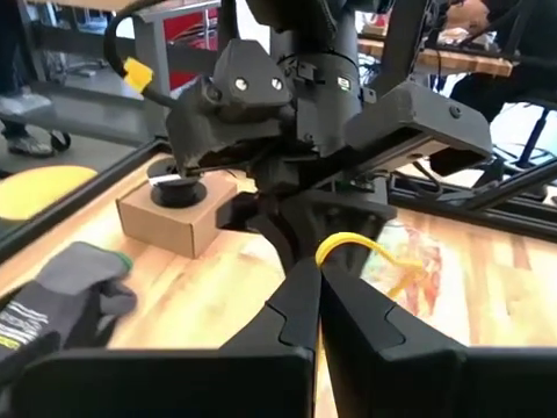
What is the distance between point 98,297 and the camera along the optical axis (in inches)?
14.38

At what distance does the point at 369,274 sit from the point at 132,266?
10.47 inches

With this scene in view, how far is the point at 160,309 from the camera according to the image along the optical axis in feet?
1.240

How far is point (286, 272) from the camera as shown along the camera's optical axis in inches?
8.23

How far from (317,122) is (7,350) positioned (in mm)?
318

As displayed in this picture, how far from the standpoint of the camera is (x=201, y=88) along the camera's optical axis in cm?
16.4

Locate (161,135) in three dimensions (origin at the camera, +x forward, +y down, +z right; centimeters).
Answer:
(67.4, -13.1, -20.7)

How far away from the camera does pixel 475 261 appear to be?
0.469 meters

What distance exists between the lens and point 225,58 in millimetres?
170

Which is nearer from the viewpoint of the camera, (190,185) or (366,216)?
(366,216)

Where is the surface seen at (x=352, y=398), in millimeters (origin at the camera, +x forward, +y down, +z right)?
(71, 37, 14)

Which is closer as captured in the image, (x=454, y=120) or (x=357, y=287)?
(x=357, y=287)

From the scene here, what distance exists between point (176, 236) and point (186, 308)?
8.9cm

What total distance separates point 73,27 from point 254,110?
2.328 metres

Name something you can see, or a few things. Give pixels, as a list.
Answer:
- yellow band (346, 238)

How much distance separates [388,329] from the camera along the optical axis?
0.210 ft

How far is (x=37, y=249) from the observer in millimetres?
438
